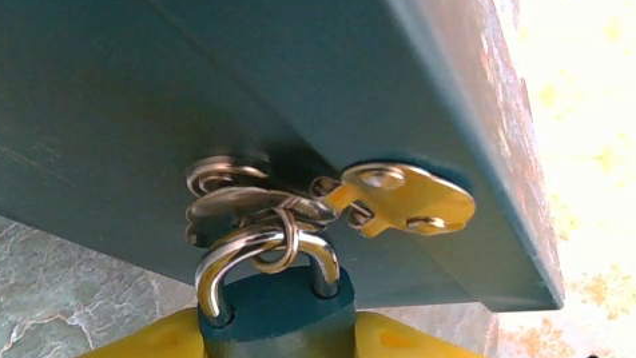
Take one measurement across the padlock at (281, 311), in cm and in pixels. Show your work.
Physical span: about 2.3 cm
Endpoints: (199, 318), (353, 306)
Apparent span = sqrt((353 - 199)^2 + (318 - 306)^2) = 154 px
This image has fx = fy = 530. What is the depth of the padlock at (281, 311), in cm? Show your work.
Depth = focal length * physical span / apparent span = 530 * 2.3 / 154 = 7.9 cm
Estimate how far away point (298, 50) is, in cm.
4.6
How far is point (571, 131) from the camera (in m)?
0.588
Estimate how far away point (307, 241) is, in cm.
7.3
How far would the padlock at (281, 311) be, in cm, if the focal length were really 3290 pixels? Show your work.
Depth = focal length * physical span / apparent span = 3290 * 2.3 / 154 = 49.1 cm
